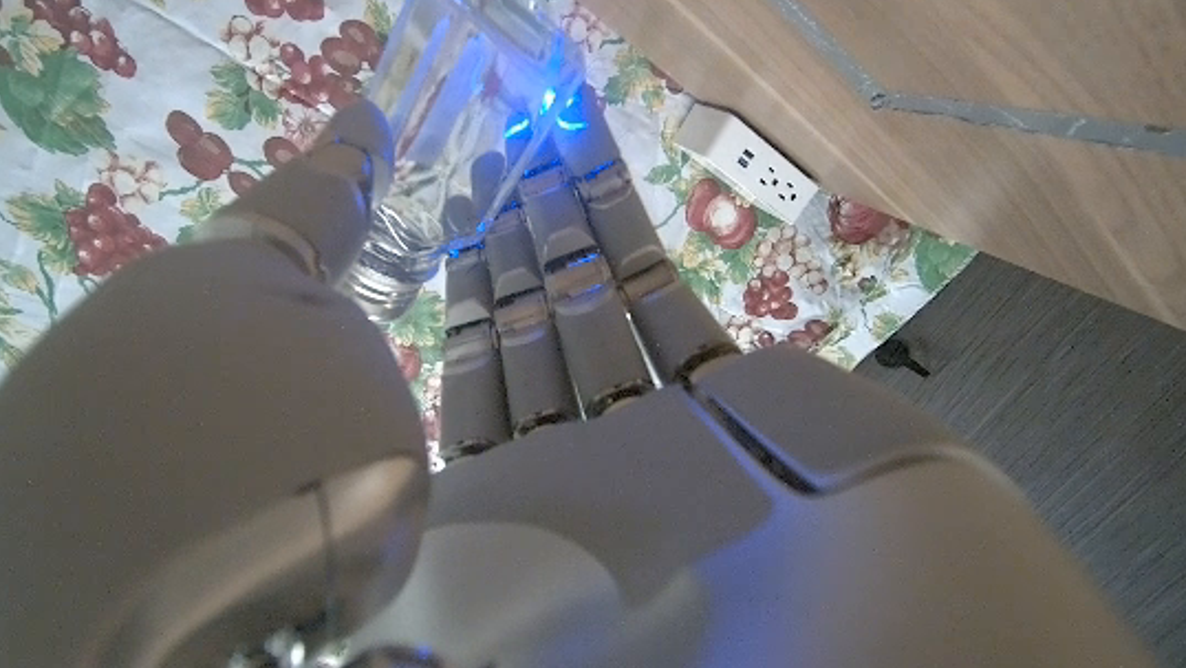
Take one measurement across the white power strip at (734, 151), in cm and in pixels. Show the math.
Real size ≈ 14.8 cm
Opposite edges: (688, 115), (804, 206)
Size in the image = √((804 − 688)² + (206 − 115)²) = 147 px
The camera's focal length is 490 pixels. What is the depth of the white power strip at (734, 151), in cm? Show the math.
Distance from the camera = focal length × real size / size in the image = 490 × 14.8 / 147 = 49.3 cm
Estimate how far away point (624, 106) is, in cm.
50.4
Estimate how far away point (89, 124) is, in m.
0.408
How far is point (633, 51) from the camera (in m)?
0.485
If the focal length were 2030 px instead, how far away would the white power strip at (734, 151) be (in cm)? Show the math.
Distance from the camera = focal length × real size / size in the image = 2030 × 14.8 / 147 = 204.4 cm
